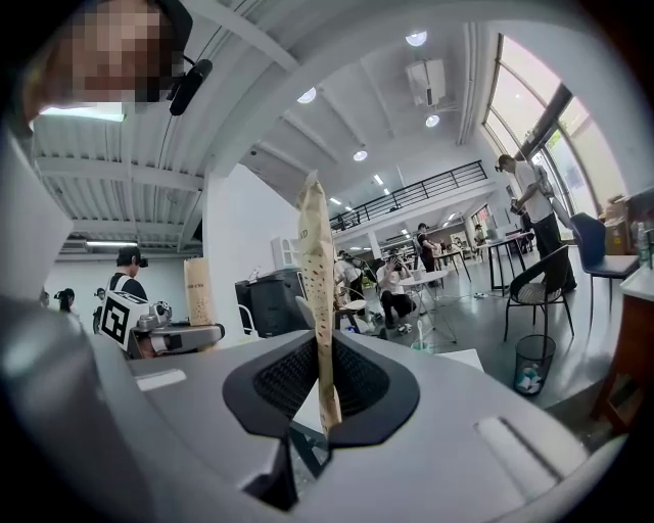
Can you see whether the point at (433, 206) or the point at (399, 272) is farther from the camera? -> the point at (433, 206)
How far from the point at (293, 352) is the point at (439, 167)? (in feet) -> ~22.8 feet
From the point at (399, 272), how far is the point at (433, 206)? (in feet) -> ~14.4 feet
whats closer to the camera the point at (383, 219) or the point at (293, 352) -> the point at (293, 352)
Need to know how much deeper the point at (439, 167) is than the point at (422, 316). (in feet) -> ~8.6 feet
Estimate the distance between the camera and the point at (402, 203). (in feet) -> ~18.3 feet
